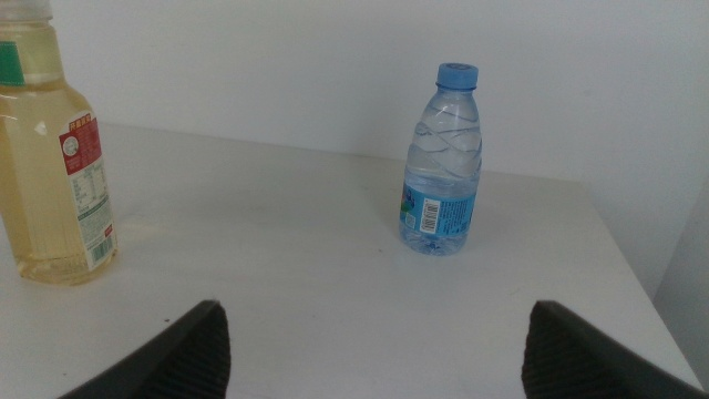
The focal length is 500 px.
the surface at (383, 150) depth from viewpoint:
66 cm.
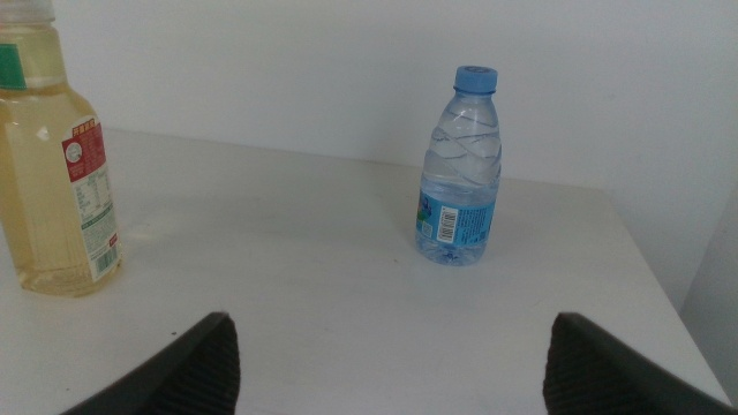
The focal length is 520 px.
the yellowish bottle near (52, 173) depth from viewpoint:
34 cm.
